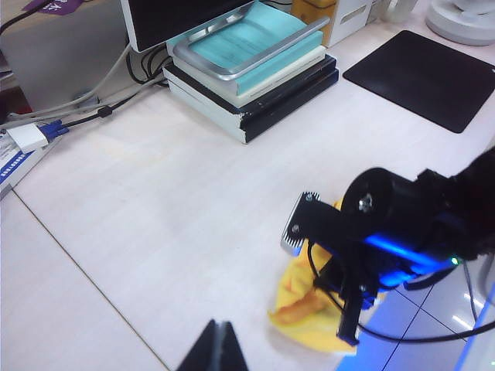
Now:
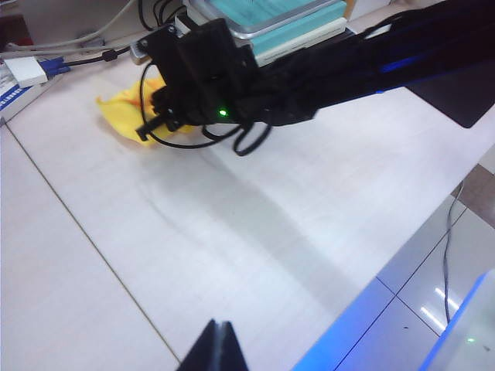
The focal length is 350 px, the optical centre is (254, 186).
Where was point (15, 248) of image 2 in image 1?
[30, 309]
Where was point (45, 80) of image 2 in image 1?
[46, 144]
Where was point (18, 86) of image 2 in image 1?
[21, 152]
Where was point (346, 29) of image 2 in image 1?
[326, 56]
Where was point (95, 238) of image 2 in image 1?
[106, 290]
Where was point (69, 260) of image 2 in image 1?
[83, 315]
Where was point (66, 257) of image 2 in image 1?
[80, 313]
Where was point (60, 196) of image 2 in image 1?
[69, 253]
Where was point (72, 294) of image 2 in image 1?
[88, 349]
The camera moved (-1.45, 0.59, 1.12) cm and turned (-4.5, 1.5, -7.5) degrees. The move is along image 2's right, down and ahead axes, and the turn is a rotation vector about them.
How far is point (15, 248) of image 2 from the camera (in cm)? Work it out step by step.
In image 1: (30, 309)
Lens distortion: small
With the camera's turn undone = (30, 309) rotated by (4.5, -1.5, 7.5) degrees = (9, 250)
Parallax in x = 9 - 15 = -6 px, too small to triangulate
Depth ≈ 40.7 cm
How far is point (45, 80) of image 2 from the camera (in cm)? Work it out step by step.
In image 1: (46, 144)
Lens distortion: small
With the camera's turn undone = (46, 144) rotated by (4.5, -1.5, 7.5) degrees = (39, 87)
Parallax in y = 87 - 80 = 7 px, too small to triangulate
Depth ≈ 52.7 cm
